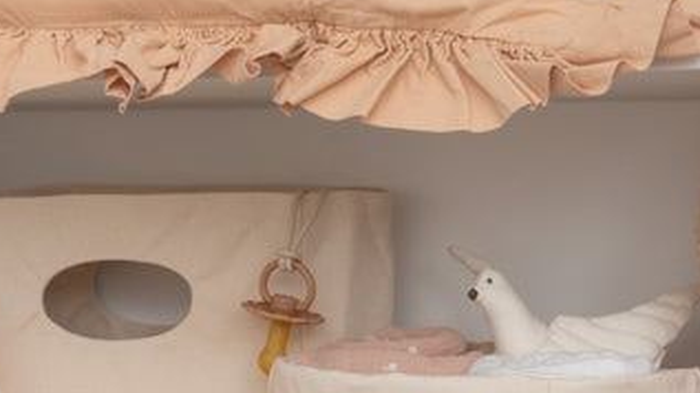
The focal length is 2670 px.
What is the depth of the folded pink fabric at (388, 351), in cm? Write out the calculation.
Endpoints: (289, 353), (490, 353)
Actual size ≈ 11.9 cm
Size in the image = 490 − 289 = 201 px
Distance = focal length × actual size / size in the image = 2670 × 11.9 / 201 = 158.1 cm
